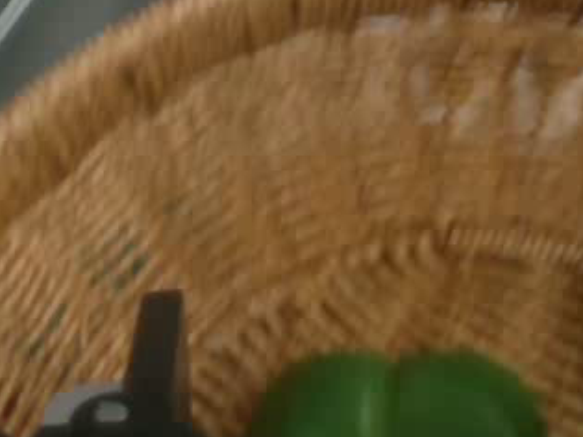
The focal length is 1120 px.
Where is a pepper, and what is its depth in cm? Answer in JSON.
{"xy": [406, 419], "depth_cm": 21.1}
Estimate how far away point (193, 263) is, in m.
0.277
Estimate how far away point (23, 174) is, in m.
0.249
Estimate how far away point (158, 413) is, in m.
0.130
